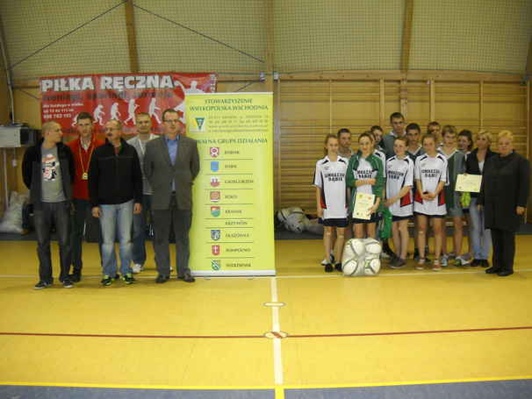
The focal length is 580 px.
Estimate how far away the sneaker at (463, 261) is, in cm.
692.0
